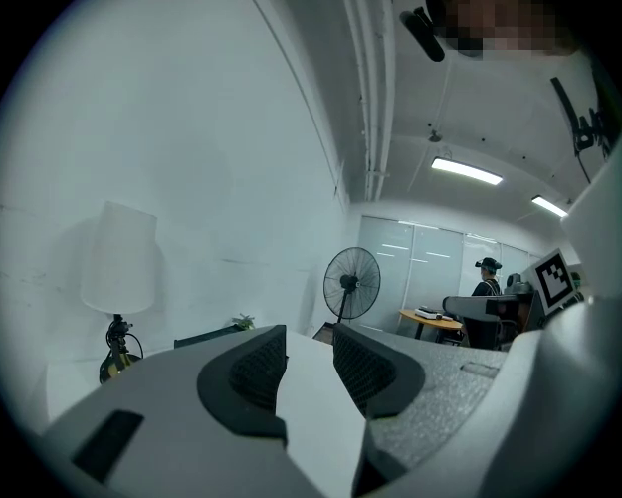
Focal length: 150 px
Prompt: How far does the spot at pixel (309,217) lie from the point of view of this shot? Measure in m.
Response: 1.250 m

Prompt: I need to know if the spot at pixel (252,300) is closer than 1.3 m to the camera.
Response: yes

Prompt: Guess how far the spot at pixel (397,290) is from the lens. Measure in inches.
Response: 105.5 in

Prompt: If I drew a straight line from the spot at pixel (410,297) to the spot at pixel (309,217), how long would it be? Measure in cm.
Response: 269.9 cm

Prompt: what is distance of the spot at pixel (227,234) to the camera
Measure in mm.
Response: 534 mm

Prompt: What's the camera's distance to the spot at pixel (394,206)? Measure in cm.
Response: 301.7 cm

